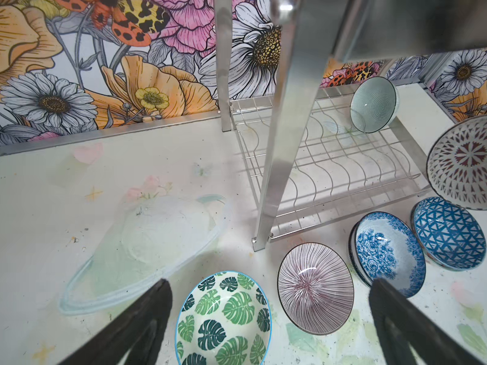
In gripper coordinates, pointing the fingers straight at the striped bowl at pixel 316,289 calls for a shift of 8 centimetres right and 22 centimetres down.
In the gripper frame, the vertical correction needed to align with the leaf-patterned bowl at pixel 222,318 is 23 centimetres down.
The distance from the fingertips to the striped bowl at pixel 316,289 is 28 centimetres.
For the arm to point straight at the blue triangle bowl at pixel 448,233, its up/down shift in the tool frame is 18 centimetres down.
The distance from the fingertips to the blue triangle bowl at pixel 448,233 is 45 centimetres.
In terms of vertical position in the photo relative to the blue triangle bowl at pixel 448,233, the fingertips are further down.
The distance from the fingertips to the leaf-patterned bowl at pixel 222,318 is 27 centimetres.
